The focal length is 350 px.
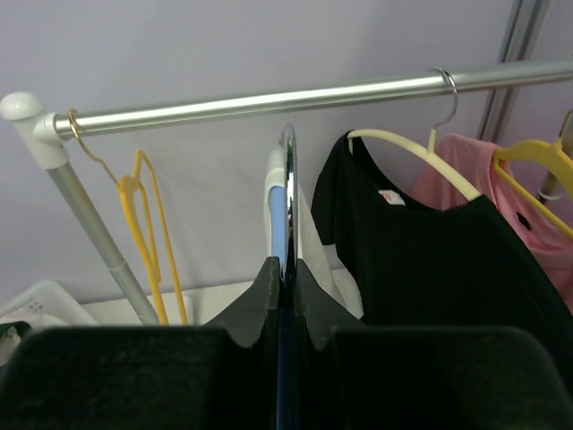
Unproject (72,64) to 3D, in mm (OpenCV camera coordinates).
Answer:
(-289, -205, 459)

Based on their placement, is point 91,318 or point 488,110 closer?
point 488,110

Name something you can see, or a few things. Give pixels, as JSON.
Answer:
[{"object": "hanger", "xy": [286, 179]}]

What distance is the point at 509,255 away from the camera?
0.279m

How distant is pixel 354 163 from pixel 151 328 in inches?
17.51

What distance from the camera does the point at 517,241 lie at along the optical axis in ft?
0.898

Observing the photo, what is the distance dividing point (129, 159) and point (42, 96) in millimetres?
140

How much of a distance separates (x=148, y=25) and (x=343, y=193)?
0.347 meters

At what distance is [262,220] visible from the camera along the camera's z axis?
68.9 centimetres

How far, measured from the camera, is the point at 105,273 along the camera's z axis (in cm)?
76.4

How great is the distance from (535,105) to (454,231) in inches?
12.77

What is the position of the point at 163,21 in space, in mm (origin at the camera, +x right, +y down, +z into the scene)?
(-159, -247, 435)

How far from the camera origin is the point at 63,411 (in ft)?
0.096

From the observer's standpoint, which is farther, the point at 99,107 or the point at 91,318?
the point at 91,318

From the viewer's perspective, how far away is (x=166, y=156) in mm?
567

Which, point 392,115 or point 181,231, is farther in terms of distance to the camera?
point 181,231

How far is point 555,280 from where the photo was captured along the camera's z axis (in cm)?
35.8

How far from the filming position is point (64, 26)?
0.428 meters
